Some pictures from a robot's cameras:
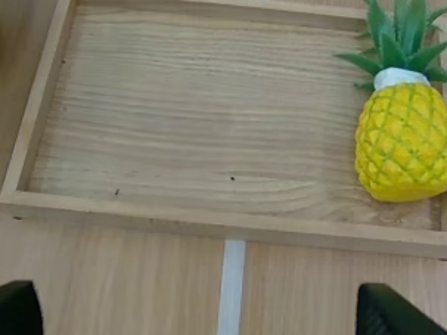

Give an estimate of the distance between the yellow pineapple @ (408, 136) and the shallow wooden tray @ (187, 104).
14.2 centimeters

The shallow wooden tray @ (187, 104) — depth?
36.6 centimeters

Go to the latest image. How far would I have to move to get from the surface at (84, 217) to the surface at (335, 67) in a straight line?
18.6 centimeters

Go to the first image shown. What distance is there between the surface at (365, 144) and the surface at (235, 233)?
8.9 centimeters

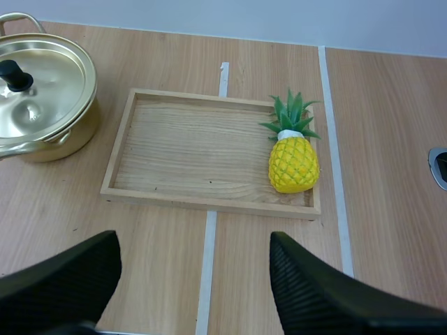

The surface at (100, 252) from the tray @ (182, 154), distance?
26.5 centimeters

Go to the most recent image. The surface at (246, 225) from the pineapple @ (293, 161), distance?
9.8 centimeters

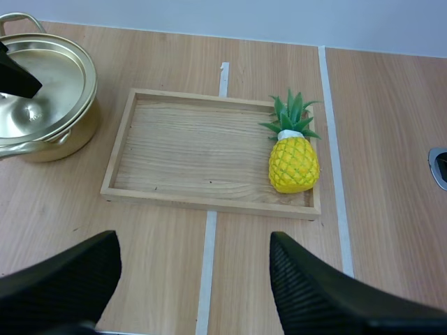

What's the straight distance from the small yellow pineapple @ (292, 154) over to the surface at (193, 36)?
29.8 centimeters

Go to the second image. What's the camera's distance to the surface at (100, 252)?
10.0 centimeters

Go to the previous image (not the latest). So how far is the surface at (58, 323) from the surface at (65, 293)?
0.8 centimeters

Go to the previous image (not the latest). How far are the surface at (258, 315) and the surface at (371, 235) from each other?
17.1 centimeters

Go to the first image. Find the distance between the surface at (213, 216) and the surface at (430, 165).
12.0 centimeters

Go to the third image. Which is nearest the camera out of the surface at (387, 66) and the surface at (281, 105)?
The surface at (281, 105)

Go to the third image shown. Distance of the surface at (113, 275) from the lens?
11.1 centimeters

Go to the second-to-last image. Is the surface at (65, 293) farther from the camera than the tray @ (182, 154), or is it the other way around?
The tray @ (182, 154)

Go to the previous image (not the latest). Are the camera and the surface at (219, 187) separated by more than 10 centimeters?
Yes

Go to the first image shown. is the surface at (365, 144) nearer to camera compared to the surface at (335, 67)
Yes

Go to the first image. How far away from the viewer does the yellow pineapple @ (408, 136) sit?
29.2 centimeters

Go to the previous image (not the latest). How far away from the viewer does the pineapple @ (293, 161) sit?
29.9 centimeters

